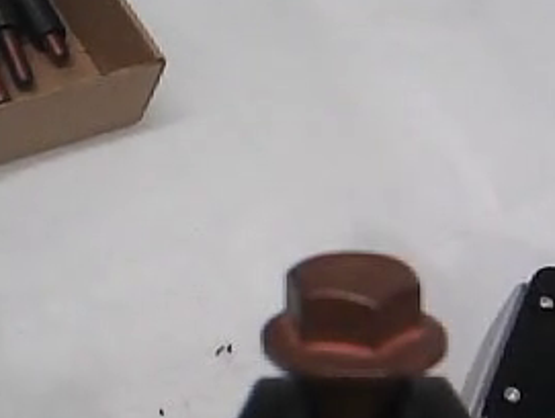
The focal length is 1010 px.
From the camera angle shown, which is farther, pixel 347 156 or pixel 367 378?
pixel 347 156

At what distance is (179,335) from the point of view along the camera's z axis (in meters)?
0.477

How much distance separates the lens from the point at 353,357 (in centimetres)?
10.4

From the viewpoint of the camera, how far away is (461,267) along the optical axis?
1.845 feet

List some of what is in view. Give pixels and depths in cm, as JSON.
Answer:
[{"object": "copper bolt", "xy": [353, 406], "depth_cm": 10.4}]

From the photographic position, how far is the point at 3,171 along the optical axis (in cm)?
48.9

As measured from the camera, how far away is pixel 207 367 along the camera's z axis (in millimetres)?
473

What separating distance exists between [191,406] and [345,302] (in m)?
0.368

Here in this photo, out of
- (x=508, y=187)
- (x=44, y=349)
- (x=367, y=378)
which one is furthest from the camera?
(x=508, y=187)

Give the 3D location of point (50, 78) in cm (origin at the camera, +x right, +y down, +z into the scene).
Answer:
(-11.5, -6.6, 52.2)

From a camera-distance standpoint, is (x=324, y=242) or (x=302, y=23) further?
(x=302, y=23)

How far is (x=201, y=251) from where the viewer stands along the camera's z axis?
50.6cm

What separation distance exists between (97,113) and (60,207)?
49mm

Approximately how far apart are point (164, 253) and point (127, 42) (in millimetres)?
108

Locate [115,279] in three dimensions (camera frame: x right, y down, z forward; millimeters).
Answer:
(-75, 33, 481)

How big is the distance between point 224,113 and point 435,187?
131mm

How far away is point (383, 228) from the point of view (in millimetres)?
557

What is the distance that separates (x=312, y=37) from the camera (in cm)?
61.7
